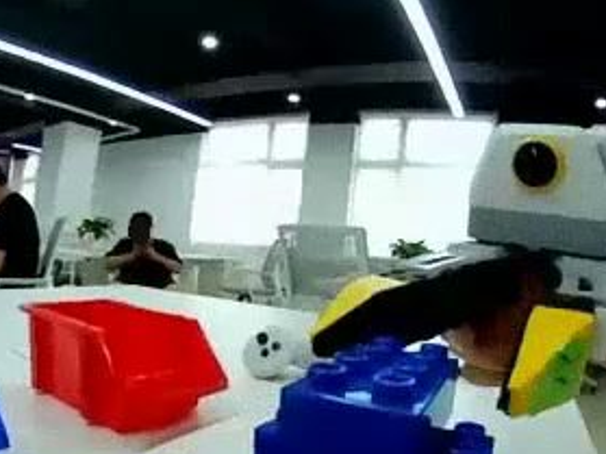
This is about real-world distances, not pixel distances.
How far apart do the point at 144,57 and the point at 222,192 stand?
1.97 metres

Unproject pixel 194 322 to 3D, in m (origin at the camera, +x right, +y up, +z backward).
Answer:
(-0.093, -0.080, -0.379)

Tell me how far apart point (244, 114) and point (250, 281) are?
216.9 centimetres

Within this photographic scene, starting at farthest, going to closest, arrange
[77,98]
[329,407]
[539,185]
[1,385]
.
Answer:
[77,98], [1,385], [539,185], [329,407]

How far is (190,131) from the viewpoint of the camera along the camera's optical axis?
573.4cm

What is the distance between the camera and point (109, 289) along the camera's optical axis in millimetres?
1139

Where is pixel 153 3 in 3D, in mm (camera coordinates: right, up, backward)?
(-1196, 1789, -3199)

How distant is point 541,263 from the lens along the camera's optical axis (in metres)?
0.19

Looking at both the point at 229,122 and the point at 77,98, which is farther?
the point at 229,122

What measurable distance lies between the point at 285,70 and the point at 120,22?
1755 millimetres

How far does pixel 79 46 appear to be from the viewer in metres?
3.80

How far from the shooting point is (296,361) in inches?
19.59

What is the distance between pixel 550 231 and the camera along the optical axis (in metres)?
0.19

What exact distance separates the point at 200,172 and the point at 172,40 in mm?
2075

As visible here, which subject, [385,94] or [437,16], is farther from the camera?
[385,94]

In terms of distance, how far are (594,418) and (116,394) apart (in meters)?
3.21

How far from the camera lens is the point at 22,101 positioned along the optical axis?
471.9 centimetres

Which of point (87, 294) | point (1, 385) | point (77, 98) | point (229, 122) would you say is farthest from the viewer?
point (229, 122)

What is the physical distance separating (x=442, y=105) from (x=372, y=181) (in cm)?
115.6

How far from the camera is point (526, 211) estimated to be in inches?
7.77

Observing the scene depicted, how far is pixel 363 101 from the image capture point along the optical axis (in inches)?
197.14

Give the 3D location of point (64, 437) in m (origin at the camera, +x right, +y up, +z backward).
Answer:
(-0.172, -0.143, -0.268)
